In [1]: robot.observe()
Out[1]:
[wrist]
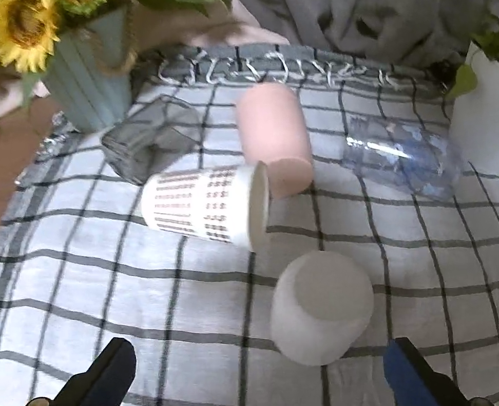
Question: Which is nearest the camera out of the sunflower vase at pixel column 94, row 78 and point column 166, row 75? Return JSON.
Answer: {"value": "sunflower vase at pixel column 94, row 78"}

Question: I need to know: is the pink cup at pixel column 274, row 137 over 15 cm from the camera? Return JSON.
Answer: {"value": true}

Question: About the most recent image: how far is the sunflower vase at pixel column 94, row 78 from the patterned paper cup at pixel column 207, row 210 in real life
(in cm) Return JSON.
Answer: {"value_cm": 25.3}

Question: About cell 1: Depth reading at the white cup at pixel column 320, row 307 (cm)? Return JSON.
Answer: {"value_cm": 16.9}

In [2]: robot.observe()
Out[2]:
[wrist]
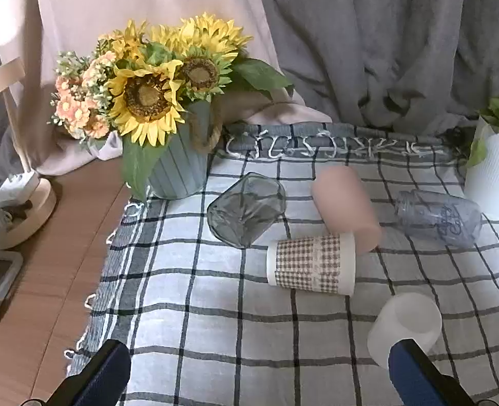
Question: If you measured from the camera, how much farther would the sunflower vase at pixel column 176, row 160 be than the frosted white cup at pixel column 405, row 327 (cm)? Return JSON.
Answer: {"value_cm": 20.5}

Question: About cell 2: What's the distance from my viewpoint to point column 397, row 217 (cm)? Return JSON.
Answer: {"value_cm": 39.8}

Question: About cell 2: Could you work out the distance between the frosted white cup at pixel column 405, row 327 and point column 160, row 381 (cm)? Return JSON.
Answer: {"value_cm": 24.0}

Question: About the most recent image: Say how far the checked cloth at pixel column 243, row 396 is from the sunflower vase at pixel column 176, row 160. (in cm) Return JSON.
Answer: {"value_cm": 32.0}

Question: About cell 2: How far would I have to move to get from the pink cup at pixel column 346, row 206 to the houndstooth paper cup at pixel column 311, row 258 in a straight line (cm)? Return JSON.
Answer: {"value_cm": 9.7}

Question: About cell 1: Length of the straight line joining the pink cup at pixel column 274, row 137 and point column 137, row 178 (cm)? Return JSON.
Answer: {"value_cm": 14.5}

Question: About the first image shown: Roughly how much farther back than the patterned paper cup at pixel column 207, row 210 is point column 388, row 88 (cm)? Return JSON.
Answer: {"value_cm": 22.5}

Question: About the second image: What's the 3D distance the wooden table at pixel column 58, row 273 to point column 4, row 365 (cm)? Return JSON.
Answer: {"value_cm": 16.0}

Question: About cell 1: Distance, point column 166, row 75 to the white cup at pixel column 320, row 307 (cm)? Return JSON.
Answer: {"value_cm": 43.4}

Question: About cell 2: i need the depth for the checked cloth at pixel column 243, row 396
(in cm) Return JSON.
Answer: {"value_cm": 25.4}

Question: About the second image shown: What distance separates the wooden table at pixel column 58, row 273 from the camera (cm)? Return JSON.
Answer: {"value_cm": 39.3}

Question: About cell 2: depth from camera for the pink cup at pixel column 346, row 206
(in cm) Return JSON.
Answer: {"value_cm": 37.4}

